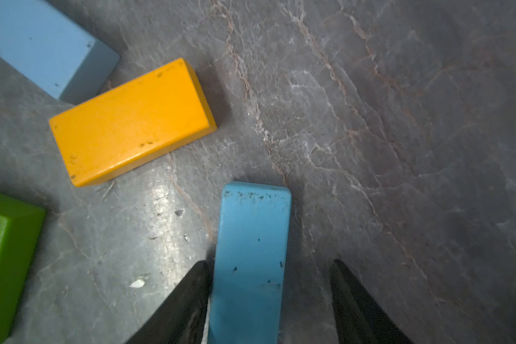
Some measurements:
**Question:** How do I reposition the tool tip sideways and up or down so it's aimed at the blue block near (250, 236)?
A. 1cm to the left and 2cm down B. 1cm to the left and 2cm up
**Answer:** B. 1cm to the left and 2cm up

